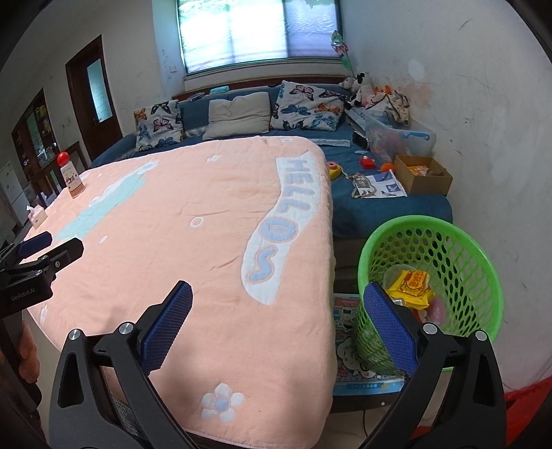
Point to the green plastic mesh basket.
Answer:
[457,232]

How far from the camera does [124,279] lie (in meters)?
0.261

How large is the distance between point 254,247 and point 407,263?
307mm

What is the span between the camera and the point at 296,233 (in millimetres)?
312

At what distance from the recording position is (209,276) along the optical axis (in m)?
0.263

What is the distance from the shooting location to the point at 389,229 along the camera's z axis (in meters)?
0.305

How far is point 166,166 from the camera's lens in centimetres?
56.2

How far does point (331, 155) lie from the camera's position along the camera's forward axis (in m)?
1.173

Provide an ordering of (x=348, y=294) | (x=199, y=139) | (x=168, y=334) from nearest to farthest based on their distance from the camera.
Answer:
(x=168, y=334) → (x=348, y=294) → (x=199, y=139)

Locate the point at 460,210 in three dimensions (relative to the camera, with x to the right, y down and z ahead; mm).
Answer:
(862, -60, 727)

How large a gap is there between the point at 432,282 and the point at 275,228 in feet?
1.154

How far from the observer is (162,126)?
1685 millimetres

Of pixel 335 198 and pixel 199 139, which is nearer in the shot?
pixel 335 198

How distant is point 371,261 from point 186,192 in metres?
0.384

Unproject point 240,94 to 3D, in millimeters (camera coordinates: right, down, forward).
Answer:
(-346, -1203, 1717)

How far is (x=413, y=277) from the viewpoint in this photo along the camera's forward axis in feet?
1.054

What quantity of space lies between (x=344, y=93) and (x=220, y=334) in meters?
2.022

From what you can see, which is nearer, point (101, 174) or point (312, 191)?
point (312, 191)
